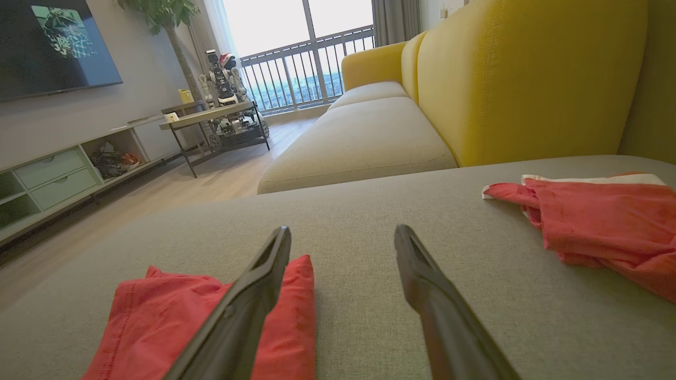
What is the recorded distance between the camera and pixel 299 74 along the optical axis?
3.869 meters

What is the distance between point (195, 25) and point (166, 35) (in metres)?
0.498

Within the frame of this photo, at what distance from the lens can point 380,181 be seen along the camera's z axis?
464 millimetres

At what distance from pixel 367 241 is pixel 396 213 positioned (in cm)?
6.7

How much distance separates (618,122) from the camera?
491mm

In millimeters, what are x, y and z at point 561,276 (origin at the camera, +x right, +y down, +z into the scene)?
(190, 74, 217)

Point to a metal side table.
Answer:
[216,119]

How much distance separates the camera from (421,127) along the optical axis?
82.7 cm

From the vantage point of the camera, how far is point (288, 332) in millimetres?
194

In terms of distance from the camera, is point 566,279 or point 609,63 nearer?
point 566,279

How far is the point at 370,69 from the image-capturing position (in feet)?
8.265

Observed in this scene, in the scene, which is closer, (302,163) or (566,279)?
(566,279)

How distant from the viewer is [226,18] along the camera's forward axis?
12.015 feet

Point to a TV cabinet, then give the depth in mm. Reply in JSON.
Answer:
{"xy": [58, 179], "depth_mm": 1780}

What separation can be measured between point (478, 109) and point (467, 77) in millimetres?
77

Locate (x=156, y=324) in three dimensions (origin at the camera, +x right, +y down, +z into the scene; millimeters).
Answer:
(-161, 120, 228)

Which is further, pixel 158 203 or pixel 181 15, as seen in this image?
pixel 181 15

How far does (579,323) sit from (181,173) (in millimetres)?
2730

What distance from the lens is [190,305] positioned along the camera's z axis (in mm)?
235
